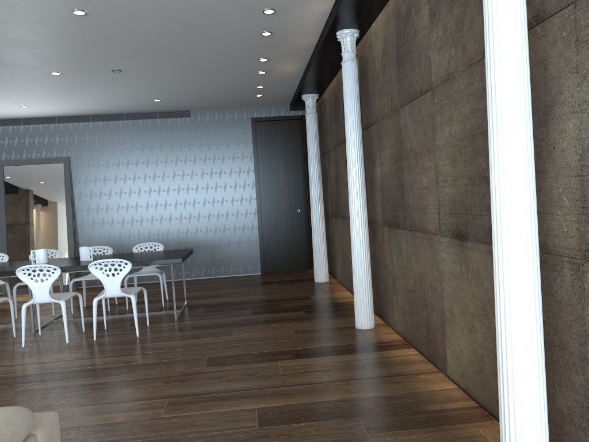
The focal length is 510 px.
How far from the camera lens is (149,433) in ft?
9.83

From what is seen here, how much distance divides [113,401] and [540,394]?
108 inches

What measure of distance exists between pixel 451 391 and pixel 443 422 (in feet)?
1.55

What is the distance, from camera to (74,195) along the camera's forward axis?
8879 millimetres

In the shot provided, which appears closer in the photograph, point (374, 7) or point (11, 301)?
point (374, 7)

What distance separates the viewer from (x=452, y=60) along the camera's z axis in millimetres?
3124

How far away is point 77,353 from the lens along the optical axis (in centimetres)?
480

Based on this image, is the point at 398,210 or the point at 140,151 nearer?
the point at 398,210

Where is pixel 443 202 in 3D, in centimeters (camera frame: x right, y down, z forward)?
(100, -12, 343)

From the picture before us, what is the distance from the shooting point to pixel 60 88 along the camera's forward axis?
6875mm

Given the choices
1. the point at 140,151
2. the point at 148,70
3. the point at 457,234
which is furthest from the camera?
the point at 140,151

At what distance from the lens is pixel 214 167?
29.8ft

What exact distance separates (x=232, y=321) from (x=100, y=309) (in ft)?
7.28

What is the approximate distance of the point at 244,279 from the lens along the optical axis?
8714mm

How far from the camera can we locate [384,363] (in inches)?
156

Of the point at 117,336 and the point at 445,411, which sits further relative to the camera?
the point at 117,336

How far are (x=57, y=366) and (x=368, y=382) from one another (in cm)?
270

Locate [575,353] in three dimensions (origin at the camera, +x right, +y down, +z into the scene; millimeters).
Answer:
(1163, 549, 2112)

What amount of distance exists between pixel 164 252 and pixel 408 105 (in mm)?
3923

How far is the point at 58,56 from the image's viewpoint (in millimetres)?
5464

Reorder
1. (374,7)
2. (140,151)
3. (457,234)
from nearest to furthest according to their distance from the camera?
(457,234) < (374,7) < (140,151)

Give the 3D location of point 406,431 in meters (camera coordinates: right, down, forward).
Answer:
(0.62, 1.16, 2.81)

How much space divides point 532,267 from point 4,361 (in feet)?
15.1
